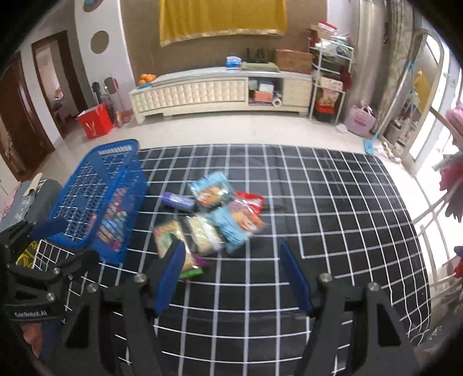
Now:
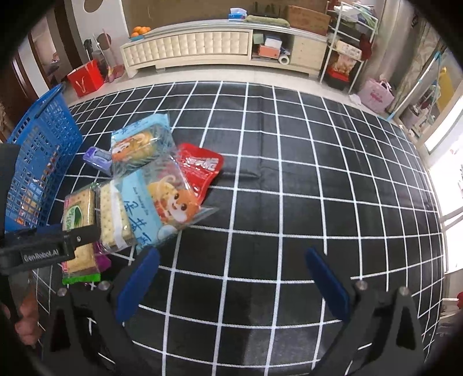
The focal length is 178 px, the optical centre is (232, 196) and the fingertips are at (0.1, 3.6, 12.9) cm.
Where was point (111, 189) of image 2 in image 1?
[199, 220]
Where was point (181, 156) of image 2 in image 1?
[240, 199]
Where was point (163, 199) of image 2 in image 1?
[242, 220]
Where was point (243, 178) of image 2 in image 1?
[275, 208]
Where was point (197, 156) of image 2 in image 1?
[247, 198]
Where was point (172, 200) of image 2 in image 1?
[248, 220]
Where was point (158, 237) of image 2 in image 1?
[244, 239]
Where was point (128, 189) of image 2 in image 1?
[219, 217]
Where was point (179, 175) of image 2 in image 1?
[247, 209]
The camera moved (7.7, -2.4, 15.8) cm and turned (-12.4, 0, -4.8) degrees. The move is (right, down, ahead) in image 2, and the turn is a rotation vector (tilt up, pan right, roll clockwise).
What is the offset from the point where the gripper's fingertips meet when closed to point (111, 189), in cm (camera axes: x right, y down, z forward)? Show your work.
Match in image 1: (199, 220)
Lens distortion: too large to triangulate
Estimated depth ≈ 17.3 cm
Right of the camera ≈ -14.2 cm
Down from the camera ≈ -0.8 cm
Offset = (right, down, depth) − fingertips = (-14.2, -0.8, 17.3) − (0.1, 3.6, 12.9) = (-14.3, -4.4, 4.4) cm
Between the fingers? no
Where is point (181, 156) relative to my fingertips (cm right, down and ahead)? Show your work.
Match in image 1: (240, 199)
Lens distortion: small
With the camera's turn undone = (240, 199) rotated by (12.4, 0, 4.8) degrees = (242, 161)
Shift in x = 242 − 181 = 61 px
Pixels from centre = 242 − 232 = 10 px
Depth = (focal length × move right − pixels from centre × move ahead) ÷ shift = (178 × 7.7 − 10 × 15.8) ÷ 61 = (1370.6 − 158) ÷ 61 = 1212.6 ÷ 61 = 19.9 cm
Right of the camera ≈ -6.0 cm
Down from the camera ≈ -4.7 cm
Offset = (right, down, depth) − fingertips = (-6.0, -4.7, 19.9) − (0.1, 3.6, 12.9) = (-6.1, -8.3, 7.0) cm
Between the fingers? no
